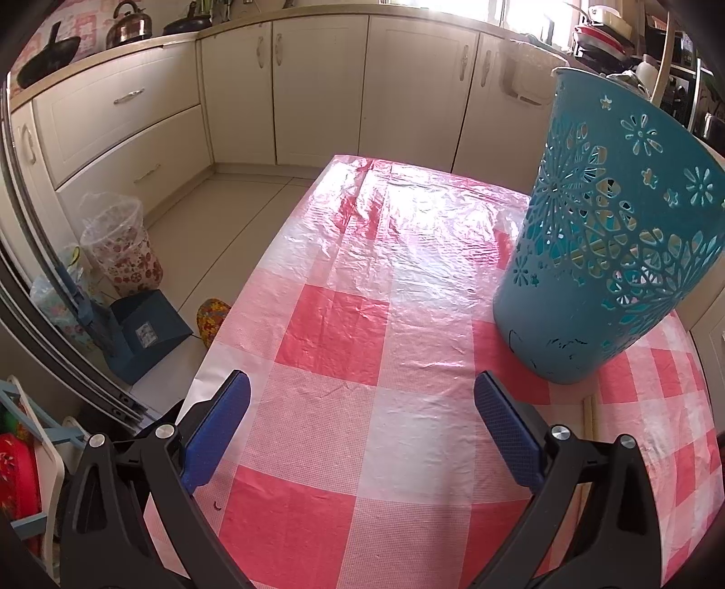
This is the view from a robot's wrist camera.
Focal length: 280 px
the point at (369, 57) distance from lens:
701 millimeters.
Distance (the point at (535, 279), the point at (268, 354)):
148 millimeters.
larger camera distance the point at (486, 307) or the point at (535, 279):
The point at (486, 307).
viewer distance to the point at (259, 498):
91 millimeters.
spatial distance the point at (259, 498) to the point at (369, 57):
1092 millimeters.
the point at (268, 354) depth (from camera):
140 millimeters.
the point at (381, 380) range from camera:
139 millimeters.
